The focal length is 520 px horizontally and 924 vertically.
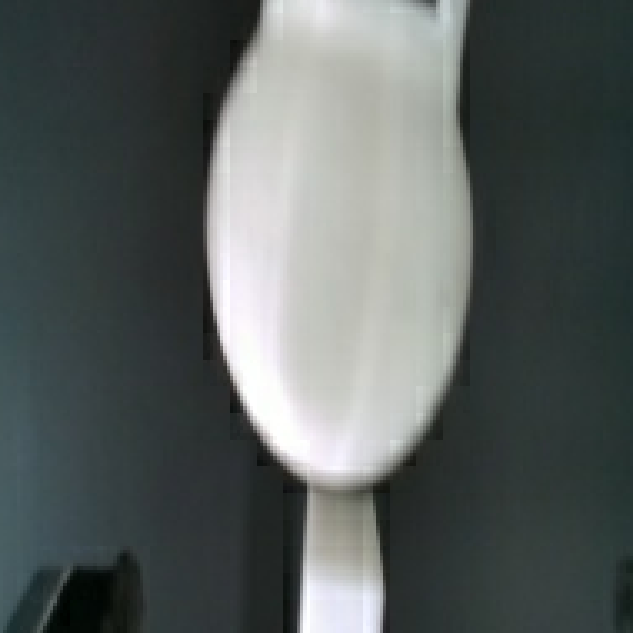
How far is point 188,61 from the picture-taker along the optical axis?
0.478ft

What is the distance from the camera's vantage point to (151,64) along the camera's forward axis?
0.479ft

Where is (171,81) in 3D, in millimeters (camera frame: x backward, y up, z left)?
(-147, 36, 39)

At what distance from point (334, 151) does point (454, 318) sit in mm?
32

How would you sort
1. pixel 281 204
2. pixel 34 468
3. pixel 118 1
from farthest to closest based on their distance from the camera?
pixel 34 468 > pixel 118 1 > pixel 281 204

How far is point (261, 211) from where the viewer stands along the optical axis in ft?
0.34

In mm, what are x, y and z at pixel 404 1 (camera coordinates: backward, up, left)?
(-101, 34, -17)

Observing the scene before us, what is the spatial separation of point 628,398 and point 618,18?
6.4 cm

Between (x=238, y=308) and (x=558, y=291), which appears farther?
(x=558, y=291)

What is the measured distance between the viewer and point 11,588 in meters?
0.17

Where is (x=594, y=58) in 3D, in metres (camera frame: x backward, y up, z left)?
(-0.144, 0.041, -0.078)

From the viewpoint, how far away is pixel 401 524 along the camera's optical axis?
0.17 meters

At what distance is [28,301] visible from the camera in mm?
157

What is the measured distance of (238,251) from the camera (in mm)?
107

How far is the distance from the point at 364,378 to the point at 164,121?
3.01 inches

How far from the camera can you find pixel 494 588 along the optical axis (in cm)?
16.9

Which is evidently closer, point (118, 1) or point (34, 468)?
point (118, 1)

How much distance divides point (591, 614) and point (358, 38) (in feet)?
0.46

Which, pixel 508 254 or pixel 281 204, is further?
pixel 508 254

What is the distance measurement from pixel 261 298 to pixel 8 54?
90 mm

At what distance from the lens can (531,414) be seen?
0.16 m

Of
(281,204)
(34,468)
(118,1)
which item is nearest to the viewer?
(281,204)
